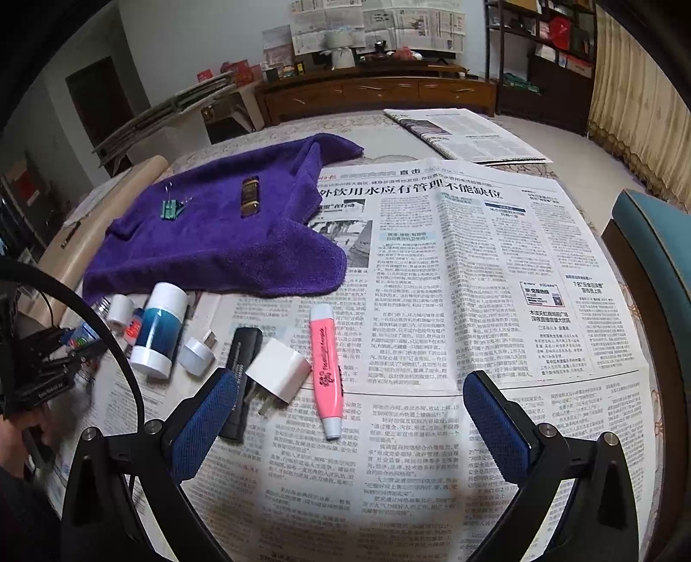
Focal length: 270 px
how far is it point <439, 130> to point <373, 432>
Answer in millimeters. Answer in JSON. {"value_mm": 434}
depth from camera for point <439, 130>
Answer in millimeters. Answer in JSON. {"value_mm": 360}
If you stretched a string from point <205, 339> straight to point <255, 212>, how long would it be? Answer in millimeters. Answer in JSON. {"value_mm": 156}
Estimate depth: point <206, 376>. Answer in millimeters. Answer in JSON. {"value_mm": 171}
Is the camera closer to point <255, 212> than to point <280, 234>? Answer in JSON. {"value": false}
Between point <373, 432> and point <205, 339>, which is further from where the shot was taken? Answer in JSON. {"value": "point <205, 339>"}
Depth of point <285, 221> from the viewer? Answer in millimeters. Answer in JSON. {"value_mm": 192}
